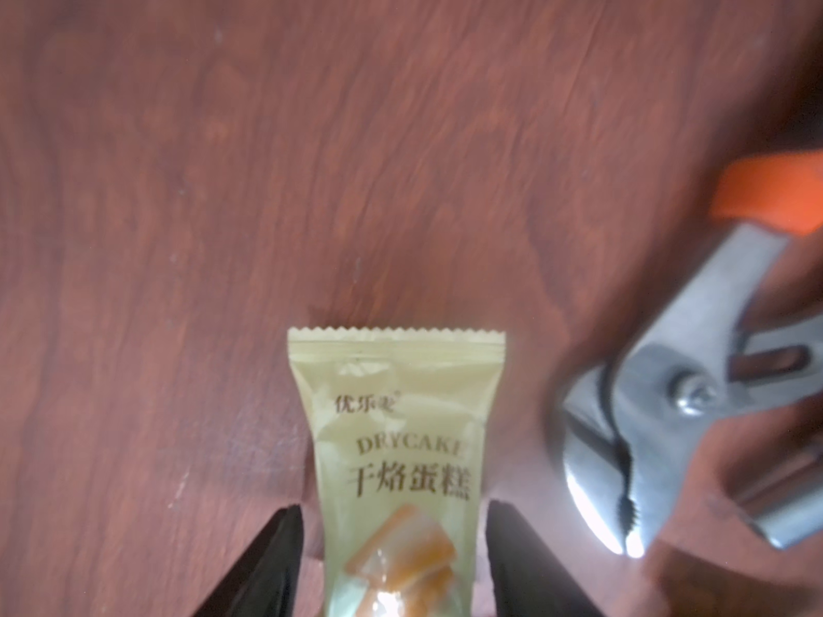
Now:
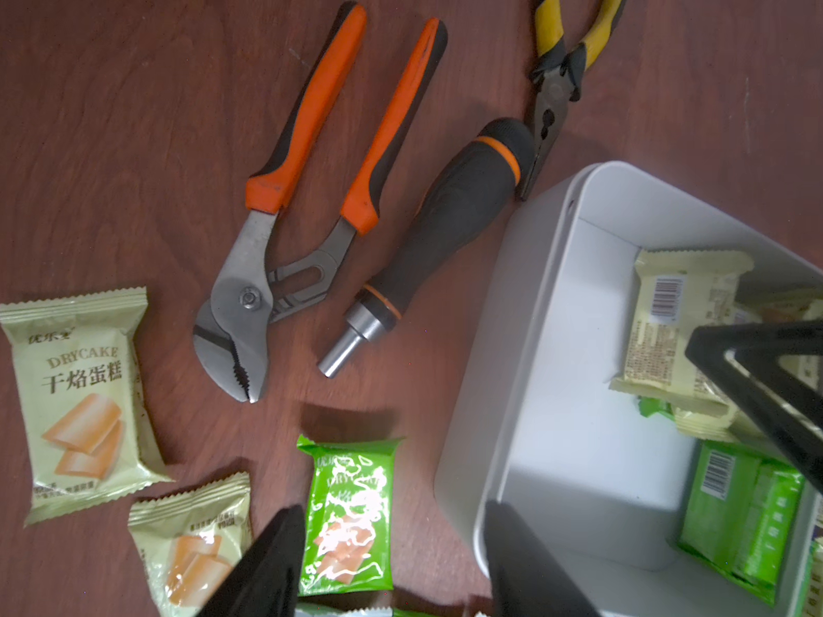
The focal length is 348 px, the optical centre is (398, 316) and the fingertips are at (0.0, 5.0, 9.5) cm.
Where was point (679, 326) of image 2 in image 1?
out of view
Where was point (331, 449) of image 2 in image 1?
out of view
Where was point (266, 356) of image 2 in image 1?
[676, 491]
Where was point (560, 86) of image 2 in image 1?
out of view
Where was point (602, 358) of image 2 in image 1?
out of view
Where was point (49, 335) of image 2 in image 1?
[364, 400]
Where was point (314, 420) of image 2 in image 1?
[681, 575]
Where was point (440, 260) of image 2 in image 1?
out of view
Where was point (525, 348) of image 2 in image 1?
out of view
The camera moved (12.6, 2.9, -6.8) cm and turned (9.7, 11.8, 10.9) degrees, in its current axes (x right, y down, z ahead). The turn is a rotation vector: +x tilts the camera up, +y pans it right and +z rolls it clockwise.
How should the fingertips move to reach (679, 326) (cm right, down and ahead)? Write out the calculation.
Match in image 1: out of view, so can't triangulate
Estimated depth ≈ 19.7 cm
Right of the camera = (x - centre x) · depth / focal length = (679 - 398) · 19.7 / 348 = 15.9 cm
Down from the camera = (y - centre y) · depth / focal length = (326 - 316) · 19.7 / 348 = 0.6 cm
From the fingertips = (right, down, depth) - fingertips = (15.9, 0.6, 19.7) - (0.0, 5.0, 9.5) = (15.9, -4.4, 10.2) cm
Is that point where the fingertips would close? no
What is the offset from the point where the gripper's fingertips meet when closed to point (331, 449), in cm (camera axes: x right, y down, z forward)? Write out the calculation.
Match in image 1: out of view, so can't triangulate
Estimated depth ≈ 16.7 cm
Right of the camera ≈ -3.2 cm
Down from the camera ≈ 6.0 cm
From the fingertips = (right, down, depth) - fingertips = (-3.2, 6.0, 16.7) - (0.0, 5.0, 9.5) = (-3.2, 1.0, 7.2) cm
Is that point where the fingertips would close? no
